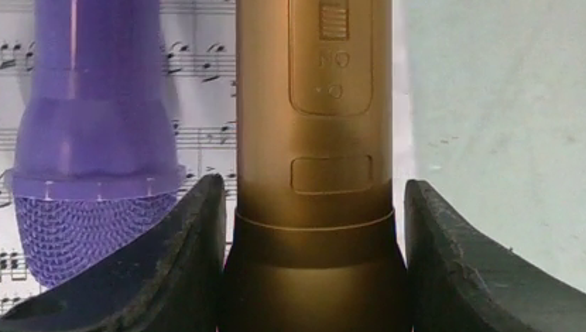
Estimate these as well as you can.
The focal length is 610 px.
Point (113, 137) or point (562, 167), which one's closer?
That's point (113, 137).
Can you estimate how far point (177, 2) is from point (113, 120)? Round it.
I get 2 in.
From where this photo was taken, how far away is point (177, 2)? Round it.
Around 8 in.
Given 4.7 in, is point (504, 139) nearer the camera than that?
nope
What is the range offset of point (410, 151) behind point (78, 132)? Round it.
Looks like 2 in.
